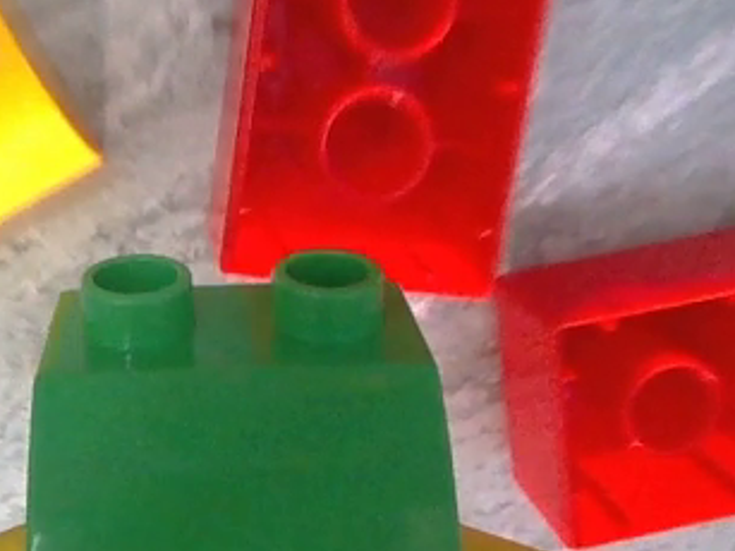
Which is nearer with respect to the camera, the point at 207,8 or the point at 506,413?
the point at 207,8

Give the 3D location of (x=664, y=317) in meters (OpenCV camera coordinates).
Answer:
(0.036, 0.005, 0.122)

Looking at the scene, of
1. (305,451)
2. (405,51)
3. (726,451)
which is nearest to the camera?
(305,451)

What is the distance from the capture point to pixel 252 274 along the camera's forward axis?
0.340ft

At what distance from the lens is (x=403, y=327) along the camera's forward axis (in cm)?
7.8

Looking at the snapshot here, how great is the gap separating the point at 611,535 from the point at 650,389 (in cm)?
1.9

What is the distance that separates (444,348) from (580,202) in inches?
1.09

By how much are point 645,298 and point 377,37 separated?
0.045 m

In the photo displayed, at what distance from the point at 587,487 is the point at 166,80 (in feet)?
0.243

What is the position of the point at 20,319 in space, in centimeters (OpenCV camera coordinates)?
(-4.7, 0.6, 12.2)

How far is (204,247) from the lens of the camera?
0.125 metres

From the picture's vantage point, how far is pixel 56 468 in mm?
67

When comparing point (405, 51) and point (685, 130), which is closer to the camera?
point (405, 51)

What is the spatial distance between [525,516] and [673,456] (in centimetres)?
3.0

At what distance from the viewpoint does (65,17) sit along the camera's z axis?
0.112 m

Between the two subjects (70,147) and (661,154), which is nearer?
(70,147)

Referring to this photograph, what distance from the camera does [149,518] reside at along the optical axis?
6.8 centimetres

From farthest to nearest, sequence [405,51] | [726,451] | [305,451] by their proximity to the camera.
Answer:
[726,451] > [405,51] > [305,451]

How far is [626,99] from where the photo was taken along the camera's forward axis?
133 mm

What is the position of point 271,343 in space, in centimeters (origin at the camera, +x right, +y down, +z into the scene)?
(-0.8, 0.5, 7.4)

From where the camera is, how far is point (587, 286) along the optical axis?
12.4cm

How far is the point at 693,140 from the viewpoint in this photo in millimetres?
137
